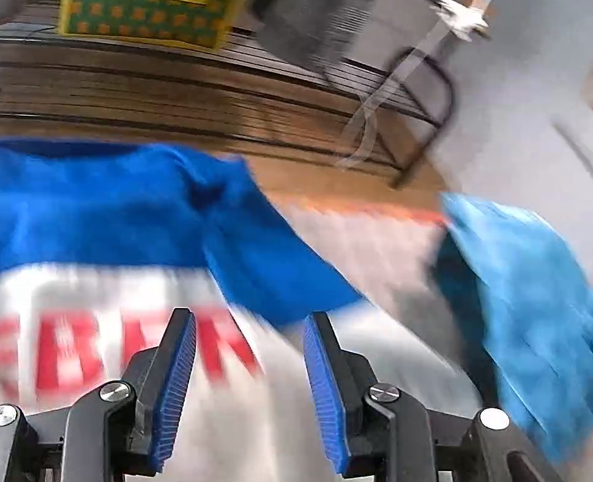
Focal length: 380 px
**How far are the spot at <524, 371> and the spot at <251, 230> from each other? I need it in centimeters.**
~26.6 centimeters

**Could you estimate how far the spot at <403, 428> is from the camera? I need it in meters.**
~0.068 meters

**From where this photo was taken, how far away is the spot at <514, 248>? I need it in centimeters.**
~34.4 centimeters

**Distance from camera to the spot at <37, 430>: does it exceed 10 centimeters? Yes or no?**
no

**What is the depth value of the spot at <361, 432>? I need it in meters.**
~0.076 meters

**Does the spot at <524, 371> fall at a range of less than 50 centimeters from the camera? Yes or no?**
yes

